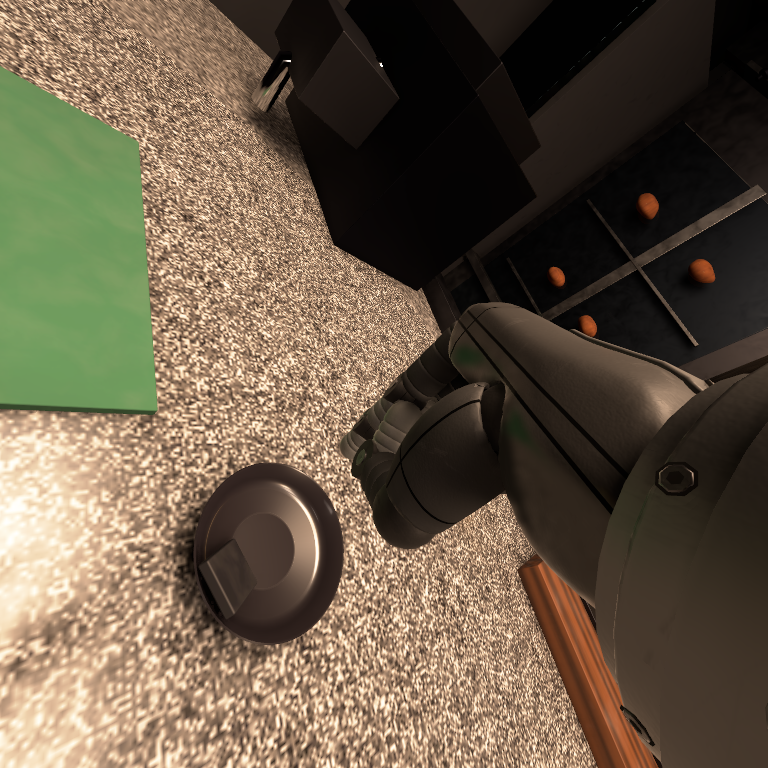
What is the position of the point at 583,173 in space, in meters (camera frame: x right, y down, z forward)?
(1.177, -1.242, 2.105)

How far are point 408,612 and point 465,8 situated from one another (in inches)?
101.74

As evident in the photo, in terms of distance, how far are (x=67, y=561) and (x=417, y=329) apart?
0.845 meters

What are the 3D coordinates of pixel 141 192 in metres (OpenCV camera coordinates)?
(-0.329, -0.260, 0.484)

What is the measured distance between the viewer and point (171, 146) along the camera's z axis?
595 millimetres

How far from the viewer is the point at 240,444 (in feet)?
1.399

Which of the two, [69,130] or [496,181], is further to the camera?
[496,181]

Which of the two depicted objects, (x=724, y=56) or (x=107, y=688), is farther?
(x=724, y=56)

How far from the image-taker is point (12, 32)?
46.9 cm

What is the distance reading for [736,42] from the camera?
2170 millimetres

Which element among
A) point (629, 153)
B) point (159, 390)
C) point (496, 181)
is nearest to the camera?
point (159, 390)

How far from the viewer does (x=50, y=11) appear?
0.539m

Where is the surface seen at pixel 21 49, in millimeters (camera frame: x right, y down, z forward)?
(-475, -438, 467)

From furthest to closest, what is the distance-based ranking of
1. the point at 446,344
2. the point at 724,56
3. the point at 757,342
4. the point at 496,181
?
the point at 724,56 > the point at 757,342 > the point at 496,181 > the point at 446,344

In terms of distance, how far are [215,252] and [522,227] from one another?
219.6cm

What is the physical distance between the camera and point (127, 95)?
22.65 inches

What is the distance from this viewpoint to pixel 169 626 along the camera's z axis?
29.8 cm

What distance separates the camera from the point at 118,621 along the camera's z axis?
0.277 m

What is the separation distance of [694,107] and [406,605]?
2592 mm

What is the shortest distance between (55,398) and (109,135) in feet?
1.350

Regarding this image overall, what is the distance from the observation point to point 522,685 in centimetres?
59.5

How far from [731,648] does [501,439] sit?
0.043 m

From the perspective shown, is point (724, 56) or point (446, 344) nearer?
point (446, 344)
